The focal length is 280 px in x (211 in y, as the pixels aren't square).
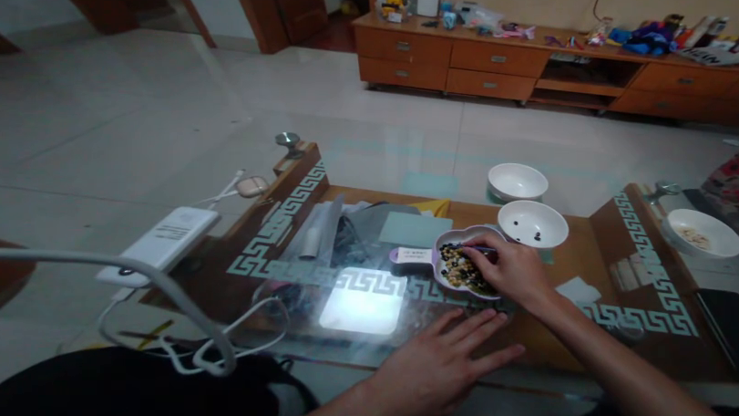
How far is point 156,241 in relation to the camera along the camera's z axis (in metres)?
0.515

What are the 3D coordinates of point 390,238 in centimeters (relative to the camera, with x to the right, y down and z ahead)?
(4.0, 6.8, 52.2)

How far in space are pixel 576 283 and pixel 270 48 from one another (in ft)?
9.385

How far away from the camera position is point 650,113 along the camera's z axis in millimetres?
1348

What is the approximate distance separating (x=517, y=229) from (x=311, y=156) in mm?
603

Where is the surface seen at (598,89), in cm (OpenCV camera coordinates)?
(136.3, -93.4, 132.3)

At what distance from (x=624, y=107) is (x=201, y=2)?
300.3cm

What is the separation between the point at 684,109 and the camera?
4.136 ft

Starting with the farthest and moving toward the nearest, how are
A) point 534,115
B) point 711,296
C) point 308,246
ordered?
point 534,115
point 308,246
point 711,296

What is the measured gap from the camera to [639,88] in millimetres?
1210

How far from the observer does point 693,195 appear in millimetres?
988

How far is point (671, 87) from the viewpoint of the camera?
3.738ft

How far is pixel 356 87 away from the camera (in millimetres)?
2017

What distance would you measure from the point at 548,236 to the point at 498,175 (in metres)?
0.178

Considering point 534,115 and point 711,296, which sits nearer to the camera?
point 711,296

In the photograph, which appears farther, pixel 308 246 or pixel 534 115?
pixel 534 115

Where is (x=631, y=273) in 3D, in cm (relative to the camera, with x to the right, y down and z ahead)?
(70.8, 24.9, 68.2)

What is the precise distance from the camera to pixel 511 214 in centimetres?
49.0

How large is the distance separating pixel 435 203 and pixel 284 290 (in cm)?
48.9

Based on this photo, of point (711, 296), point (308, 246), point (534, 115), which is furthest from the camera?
point (534, 115)

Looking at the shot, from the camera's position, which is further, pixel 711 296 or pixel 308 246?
pixel 308 246

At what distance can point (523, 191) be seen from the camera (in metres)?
0.523

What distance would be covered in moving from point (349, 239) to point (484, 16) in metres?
1.637
